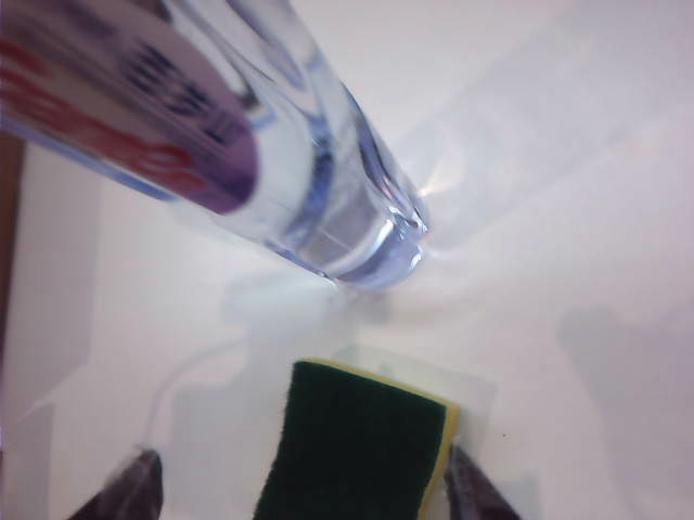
The vertical direction in the picture that takes the bottle seen at (x=210, y=103) to the sponge seen at (x=364, y=443) is down.
The sponge seen at (x=364, y=443) sits, compared with the bottle seen at (x=210, y=103), to the right in the photo.
